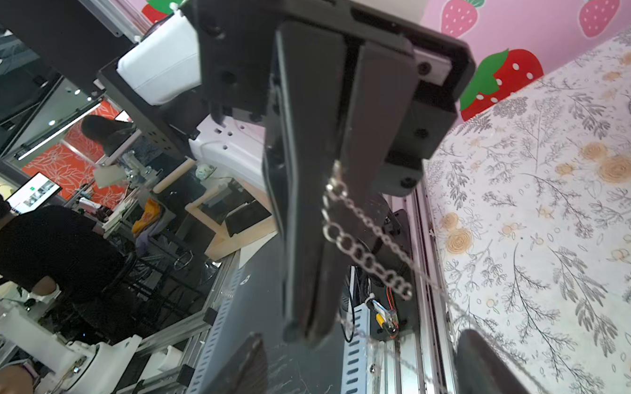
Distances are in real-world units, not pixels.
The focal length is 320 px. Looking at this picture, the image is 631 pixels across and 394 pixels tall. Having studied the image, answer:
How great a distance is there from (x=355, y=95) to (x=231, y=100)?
0.060 metres

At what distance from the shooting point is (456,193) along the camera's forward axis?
481 mm

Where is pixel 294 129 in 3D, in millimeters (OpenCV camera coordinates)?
(-5, -18, 88)

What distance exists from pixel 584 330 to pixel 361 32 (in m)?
0.331

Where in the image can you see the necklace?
(346,243)

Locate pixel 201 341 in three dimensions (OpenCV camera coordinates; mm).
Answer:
(-234, 282, 739)

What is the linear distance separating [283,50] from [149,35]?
0.997ft

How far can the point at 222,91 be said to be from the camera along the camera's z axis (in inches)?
5.07

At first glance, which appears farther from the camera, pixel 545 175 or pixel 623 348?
pixel 545 175

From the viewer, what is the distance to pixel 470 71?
0.113 m

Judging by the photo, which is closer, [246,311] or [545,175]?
[545,175]

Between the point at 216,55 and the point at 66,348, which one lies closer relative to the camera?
the point at 216,55

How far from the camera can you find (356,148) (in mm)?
90

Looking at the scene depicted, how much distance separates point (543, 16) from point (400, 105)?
1.992ft

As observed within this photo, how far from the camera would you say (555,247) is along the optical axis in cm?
32.7

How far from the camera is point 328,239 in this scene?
0.082m

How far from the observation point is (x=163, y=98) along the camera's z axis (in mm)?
366

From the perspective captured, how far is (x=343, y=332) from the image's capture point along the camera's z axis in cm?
46.5
